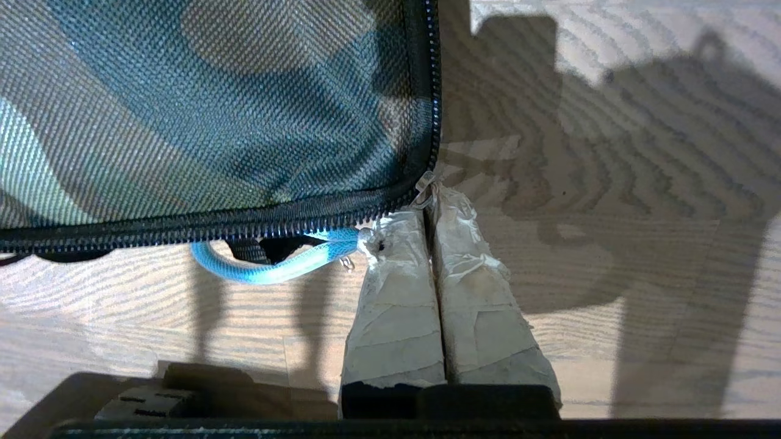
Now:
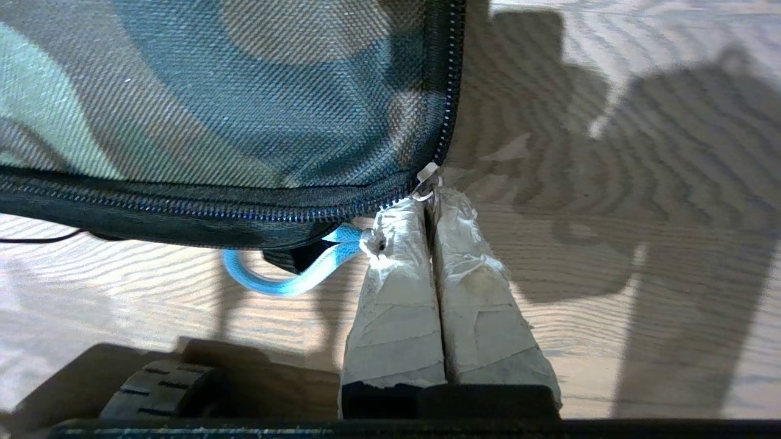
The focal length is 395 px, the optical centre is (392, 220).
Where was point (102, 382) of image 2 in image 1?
[83, 413]
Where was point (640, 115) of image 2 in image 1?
[612, 107]
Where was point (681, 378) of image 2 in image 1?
[678, 377]
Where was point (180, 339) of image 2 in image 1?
[160, 363]
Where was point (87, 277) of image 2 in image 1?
[59, 305]
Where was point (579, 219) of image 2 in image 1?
[559, 217]
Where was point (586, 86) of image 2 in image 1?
[554, 80]
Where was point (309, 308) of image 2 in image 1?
[289, 325]
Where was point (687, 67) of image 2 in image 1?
[656, 55]
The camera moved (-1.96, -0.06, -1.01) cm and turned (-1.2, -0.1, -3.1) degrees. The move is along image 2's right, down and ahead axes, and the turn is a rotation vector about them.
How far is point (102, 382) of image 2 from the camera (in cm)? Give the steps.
Same point in image 1: (83, 413)
Lens distortion: small
Corrected for the turn = (83, 413) rotated by (1.2, 0.1, 3.1) degrees = (77, 386)
Disparity in x = 77 - 102 = -25 px
Pixels from centre = 77 - 392 = -315 px
Depth = (focal length * move right - pixels from centre * move ahead) / disparity = (395 * (-1.96) - (-315) * (-1.01)) / (-25) = (-774.2 - 318.15) / (-25) = -1092.35 / (-25) = 43.7 cm
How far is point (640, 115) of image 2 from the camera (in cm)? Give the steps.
Same point in image 1: (612, 107)
Lens distortion: small
Corrected for the turn = (612, 107) rotated by (1.2, 0.1, 3.1) degrees = (620, 110)
Disparity in x = 620 - 640 = -20 px
Pixels from centre = 620 - 392 = 228 px
Depth = (focal length * move right - pixels from centre * move ahead) / disparity = (395 * (-1.96) - 228 * (-1.01)) / (-20) = (-774.2 - (-230.28)) / (-20) = -543.92 / (-20) = 27.2 cm
